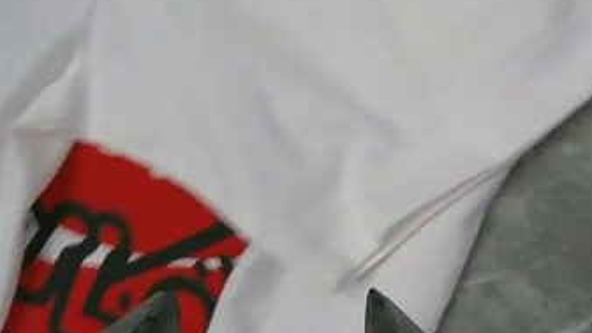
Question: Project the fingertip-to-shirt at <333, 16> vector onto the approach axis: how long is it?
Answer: Approximately 14.6 centimeters.

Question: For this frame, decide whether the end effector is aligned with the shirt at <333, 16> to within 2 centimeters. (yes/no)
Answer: No.

